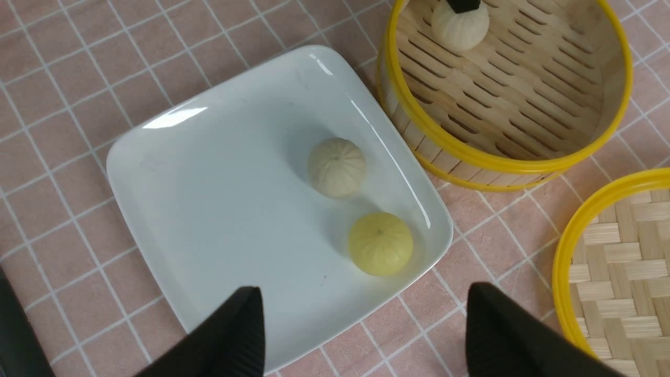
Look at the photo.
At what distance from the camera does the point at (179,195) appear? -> approximately 41.8 centimeters
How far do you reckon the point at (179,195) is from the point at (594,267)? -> approximately 37.6 centimeters
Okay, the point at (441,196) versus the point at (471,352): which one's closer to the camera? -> the point at (471,352)
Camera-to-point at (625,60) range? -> approximately 43.0 centimeters
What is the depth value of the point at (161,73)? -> approximately 45.5 centimeters
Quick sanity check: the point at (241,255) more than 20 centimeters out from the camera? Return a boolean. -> true
